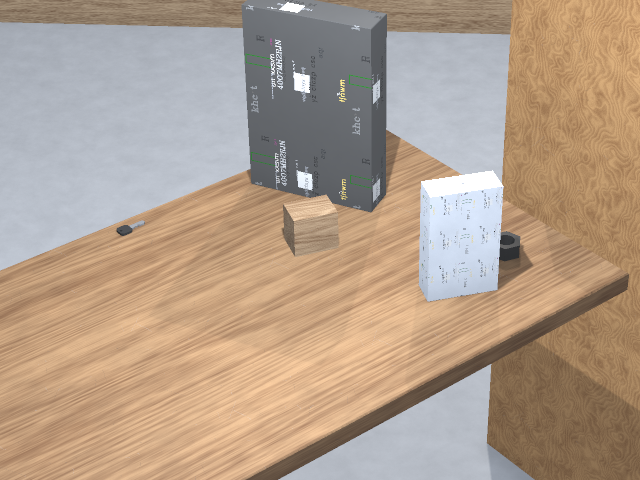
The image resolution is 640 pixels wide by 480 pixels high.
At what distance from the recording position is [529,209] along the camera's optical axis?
2.56 metres

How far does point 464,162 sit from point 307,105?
6.159ft

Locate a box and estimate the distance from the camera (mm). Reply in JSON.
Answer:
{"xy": [460, 235], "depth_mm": 1848}

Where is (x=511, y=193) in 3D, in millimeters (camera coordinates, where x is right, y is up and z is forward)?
(341, 83, 2588)

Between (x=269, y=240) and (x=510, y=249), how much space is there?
13.10 inches

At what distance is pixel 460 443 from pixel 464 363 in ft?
3.89

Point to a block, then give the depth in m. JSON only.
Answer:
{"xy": [310, 225], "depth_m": 1.966}

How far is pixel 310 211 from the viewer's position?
6.471ft

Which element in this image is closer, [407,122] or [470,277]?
[470,277]

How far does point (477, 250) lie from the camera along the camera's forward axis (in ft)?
6.13

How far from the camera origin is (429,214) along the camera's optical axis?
182.0cm

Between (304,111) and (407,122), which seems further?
(407,122)

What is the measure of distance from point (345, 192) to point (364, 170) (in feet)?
0.17

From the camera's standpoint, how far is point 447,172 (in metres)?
2.16

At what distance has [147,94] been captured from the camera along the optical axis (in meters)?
4.21

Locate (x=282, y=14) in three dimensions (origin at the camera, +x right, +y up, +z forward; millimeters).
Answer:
(-51, 304, 1964)

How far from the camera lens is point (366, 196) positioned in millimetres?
2063

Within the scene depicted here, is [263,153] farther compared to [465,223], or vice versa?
[263,153]

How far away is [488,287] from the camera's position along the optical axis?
1906 millimetres
